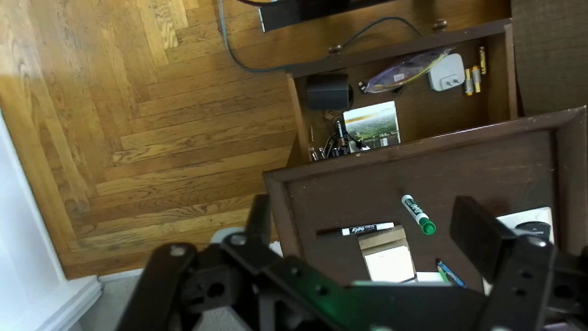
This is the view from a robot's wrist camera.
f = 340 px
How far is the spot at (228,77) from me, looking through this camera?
1.20 m
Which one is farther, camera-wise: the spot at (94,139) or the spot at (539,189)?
the spot at (94,139)
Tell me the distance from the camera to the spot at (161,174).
1.31 m
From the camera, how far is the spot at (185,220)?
1.36 m
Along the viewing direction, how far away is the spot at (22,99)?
1.26 m
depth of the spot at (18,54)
1.22 m
